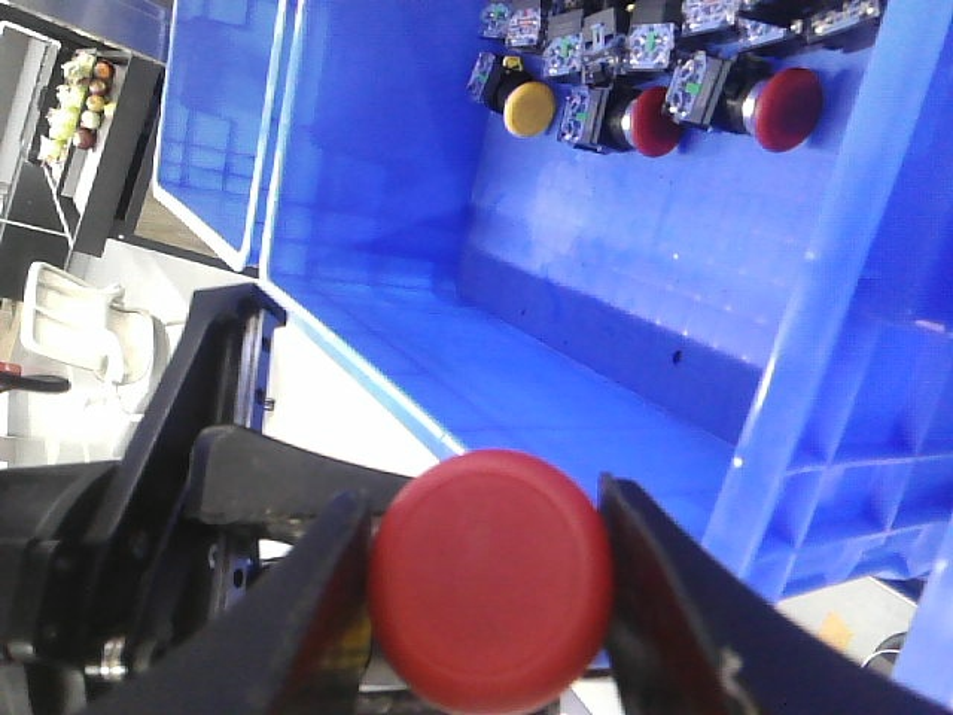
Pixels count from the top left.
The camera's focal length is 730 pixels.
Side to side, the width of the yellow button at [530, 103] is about 0.037 m.
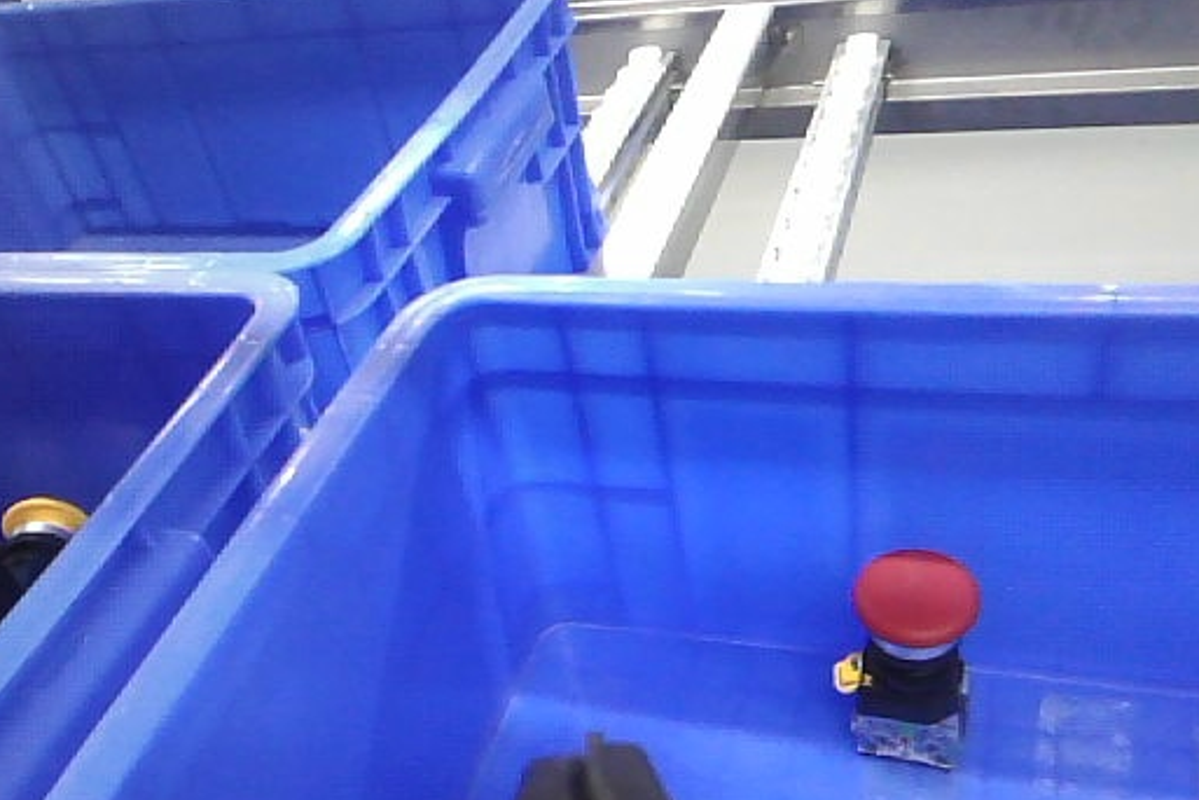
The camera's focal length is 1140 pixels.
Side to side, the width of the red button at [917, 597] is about 0.036 m.
